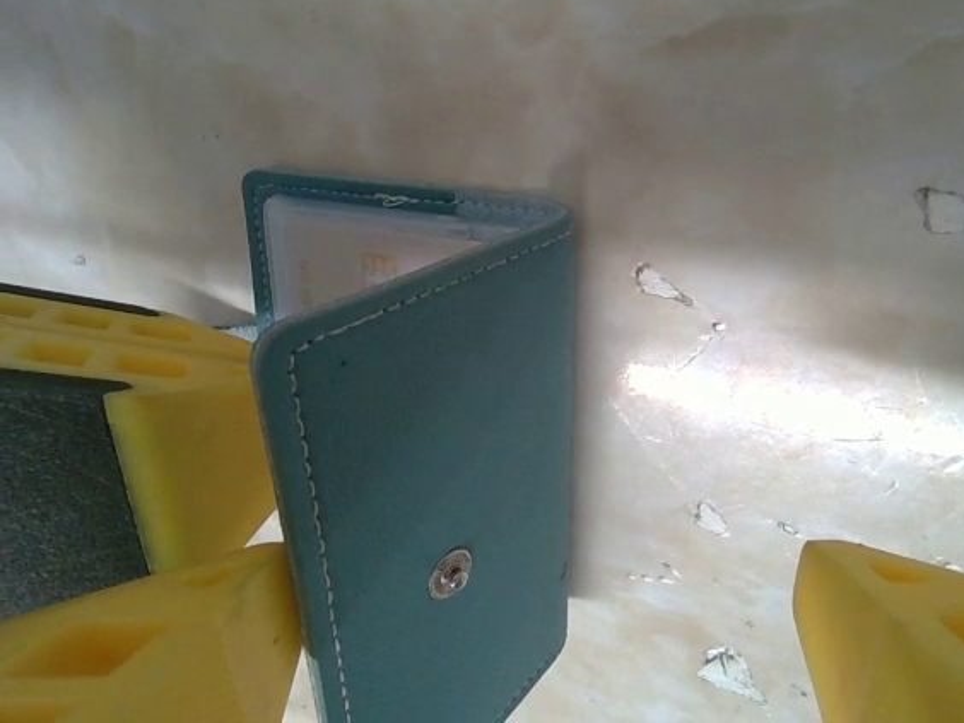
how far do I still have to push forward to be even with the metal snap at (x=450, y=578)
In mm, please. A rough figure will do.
14 millimeters
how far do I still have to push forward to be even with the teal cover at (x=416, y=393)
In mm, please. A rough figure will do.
12 millimeters
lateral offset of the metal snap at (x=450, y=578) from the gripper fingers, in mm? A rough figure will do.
Left: 17 millimeters
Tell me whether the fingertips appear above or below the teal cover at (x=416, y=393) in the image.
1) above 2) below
2
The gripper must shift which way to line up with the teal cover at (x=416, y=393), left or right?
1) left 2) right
1
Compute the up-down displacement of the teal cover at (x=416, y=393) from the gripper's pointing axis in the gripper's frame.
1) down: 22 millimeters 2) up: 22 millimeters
2
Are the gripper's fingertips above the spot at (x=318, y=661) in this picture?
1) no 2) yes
2
